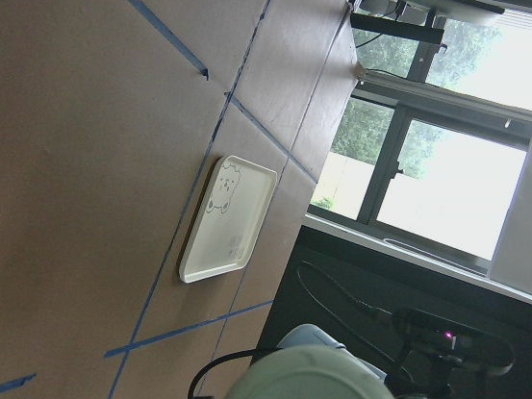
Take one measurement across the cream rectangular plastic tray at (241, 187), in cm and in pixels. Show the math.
Physical span ≈ 22.4 cm
Edge pixels: (209, 276), (249, 162)
Span in pixels = √((249 - 209)² + (276 - 162)²) = 121 px
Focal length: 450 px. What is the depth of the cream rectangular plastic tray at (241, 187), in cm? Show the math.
Distance from the camera = focal length · physical span / span in pixels = 450 · 22.4 / 121 = 83.3 cm
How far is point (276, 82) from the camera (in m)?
0.84
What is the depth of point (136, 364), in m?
0.68
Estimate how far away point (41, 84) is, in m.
0.37
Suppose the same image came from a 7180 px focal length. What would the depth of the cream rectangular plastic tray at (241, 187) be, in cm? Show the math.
Distance from the camera = focal length · physical span / span in pixels = 7180 · 22.4 / 121 = 1329.2 cm
